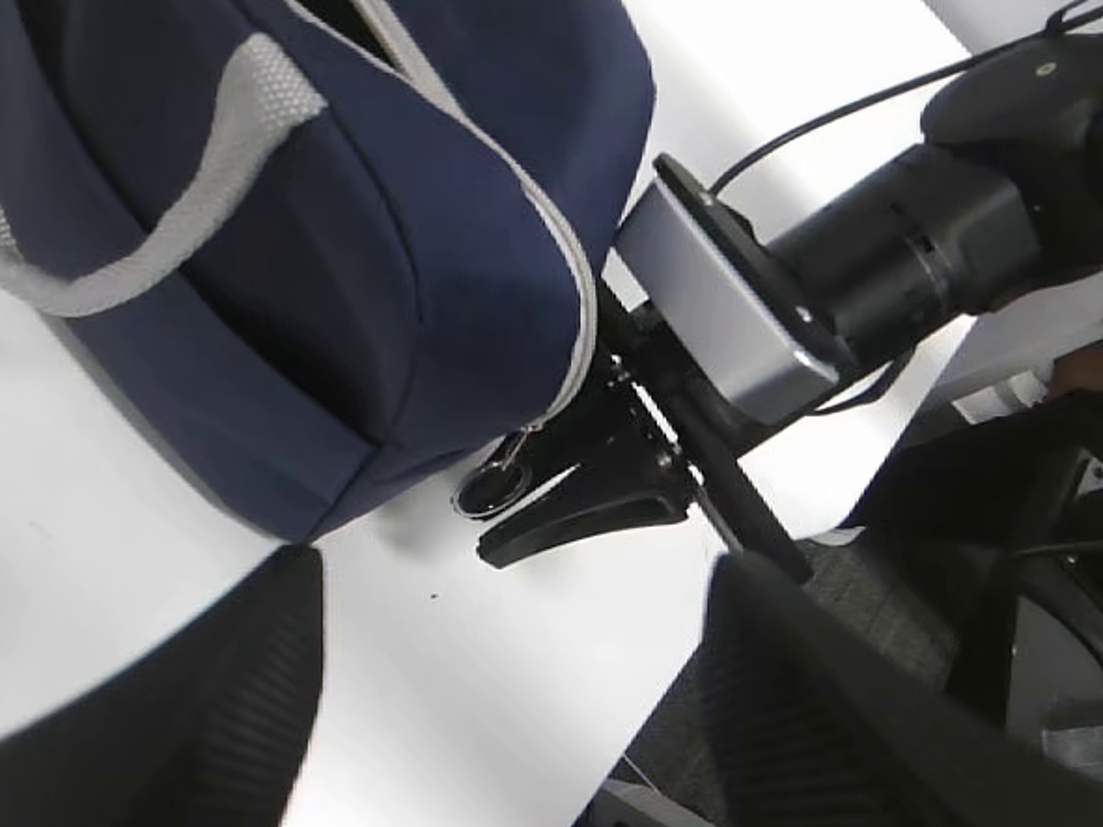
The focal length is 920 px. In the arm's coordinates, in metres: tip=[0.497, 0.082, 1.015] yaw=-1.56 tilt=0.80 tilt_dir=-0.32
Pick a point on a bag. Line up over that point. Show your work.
Bag: pixel (377, 258)
Spot straight below the gripper: (305, 715)
Error right in the picture ≈ -0.014 m (measured parallel to the ground, though from here the point appears right of the landing spot)
Error up in the picture ≈ 0.083 m
Picture right, in the arm's axes = (cos(yaw), sin(yaw)) = (cos(-1.56), sin(-1.56)) = (0.011, -1.000)
Picture up, in the arm's axes = (-sin(yaw), cos(yaw)) = (1.000, 0.011)
Move = error right × picture right + error up × picture up = -0.014 × (0.011, -1.000) + 0.083 × (1.000, 0.011) = (0.083, 0.015) m
New position = tip + move = (0.497, 0.082) + (0.083, 0.015) = (0.580, 0.097) m
Length of the move = √(0.083² + 0.015²) = 0.084 m
Already lined up (within 0.02 m)? 0.084 ≥ 0.02, so no
